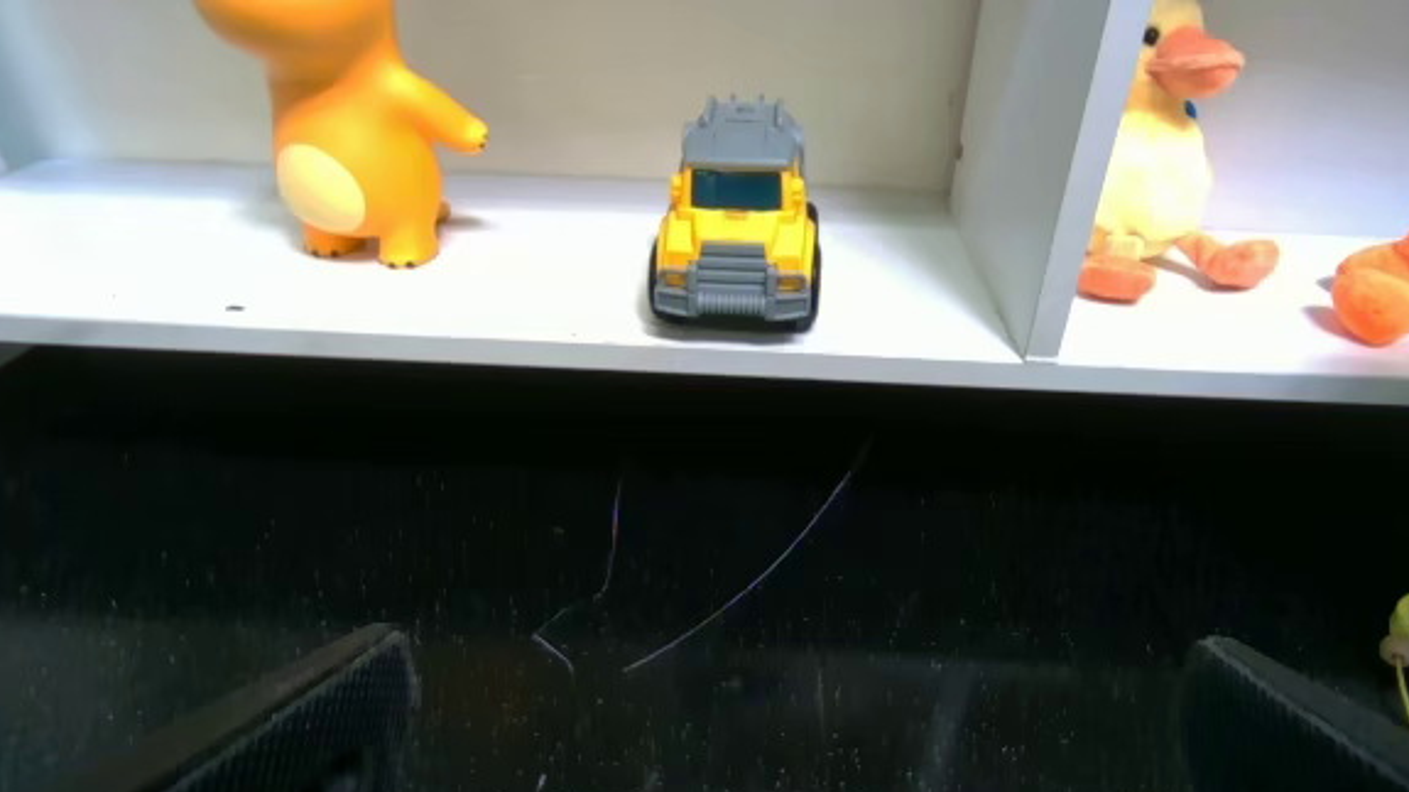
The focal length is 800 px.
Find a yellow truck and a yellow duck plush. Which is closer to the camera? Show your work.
Yellow truck: pixel (733, 256), depth ~ 27.1 cm
Yellow duck plush: pixel (1160, 170), depth ~ 33.9 cm
Comparison: 27.1 < 33.9
Closer: yellow truck
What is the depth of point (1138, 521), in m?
0.362
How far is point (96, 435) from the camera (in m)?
0.397
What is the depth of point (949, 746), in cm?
26.3
